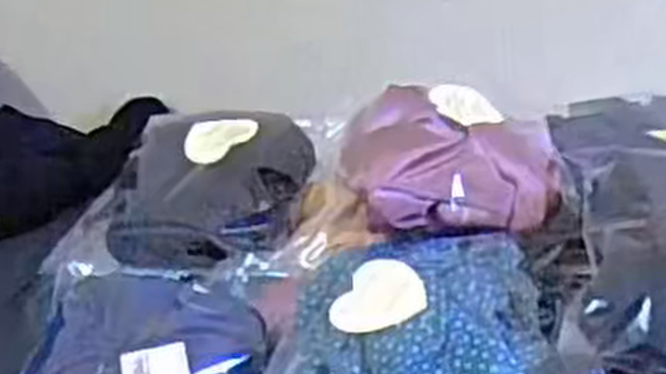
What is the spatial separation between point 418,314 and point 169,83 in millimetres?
394

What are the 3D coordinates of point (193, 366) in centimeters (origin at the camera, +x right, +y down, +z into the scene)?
(-6.6, 8.4, 48.2)

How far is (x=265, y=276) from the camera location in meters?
0.547

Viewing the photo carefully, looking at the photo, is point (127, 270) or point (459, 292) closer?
point (459, 292)

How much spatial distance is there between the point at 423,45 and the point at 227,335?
0.320 meters

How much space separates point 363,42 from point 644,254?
0.343 meters

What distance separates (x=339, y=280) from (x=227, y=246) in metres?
0.091

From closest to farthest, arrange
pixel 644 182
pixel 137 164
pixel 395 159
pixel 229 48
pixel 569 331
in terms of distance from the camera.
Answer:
pixel 569 331
pixel 644 182
pixel 395 159
pixel 137 164
pixel 229 48

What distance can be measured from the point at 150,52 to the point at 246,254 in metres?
0.286

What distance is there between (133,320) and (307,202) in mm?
129

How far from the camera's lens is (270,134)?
2.035 ft

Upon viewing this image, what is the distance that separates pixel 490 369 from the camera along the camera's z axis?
0.441 m

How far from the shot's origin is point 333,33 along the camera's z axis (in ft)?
2.446

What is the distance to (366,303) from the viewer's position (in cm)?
47.2

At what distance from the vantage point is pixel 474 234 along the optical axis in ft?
1.697

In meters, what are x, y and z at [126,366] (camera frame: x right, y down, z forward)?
(-0.097, 0.084, 0.477)

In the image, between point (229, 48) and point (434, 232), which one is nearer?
point (434, 232)

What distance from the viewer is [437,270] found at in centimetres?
48.2

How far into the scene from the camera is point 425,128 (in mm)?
550

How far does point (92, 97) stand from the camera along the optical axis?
806mm

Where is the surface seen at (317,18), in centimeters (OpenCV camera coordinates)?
(-1.2, -12.5, 74.5)

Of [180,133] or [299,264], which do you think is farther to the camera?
[180,133]

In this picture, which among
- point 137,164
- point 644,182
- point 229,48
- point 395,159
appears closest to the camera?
point 644,182
